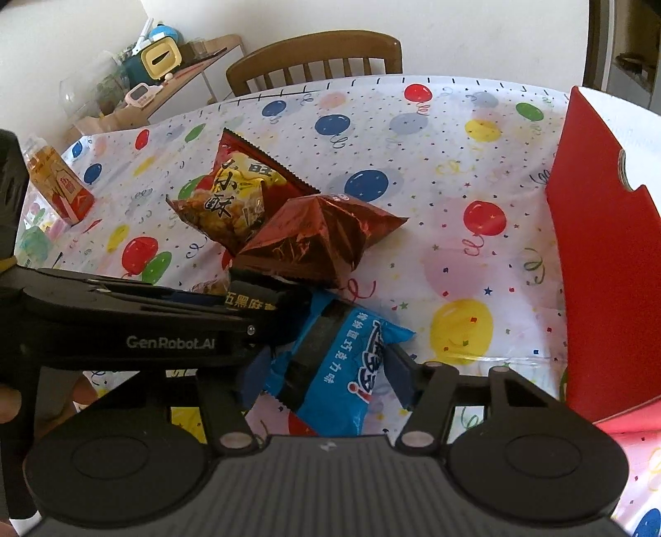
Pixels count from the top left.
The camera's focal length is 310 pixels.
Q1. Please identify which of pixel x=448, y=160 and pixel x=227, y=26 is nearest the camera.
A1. The closer one is pixel x=448, y=160.

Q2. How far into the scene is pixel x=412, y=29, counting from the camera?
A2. Roughly 29.7 inches from the viewpoint.

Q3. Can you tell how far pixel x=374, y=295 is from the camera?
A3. Approximately 8.0 inches.

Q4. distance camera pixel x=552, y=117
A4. Roughly 10.9 inches.

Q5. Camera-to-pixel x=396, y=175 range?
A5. Looks like 10.4 inches.

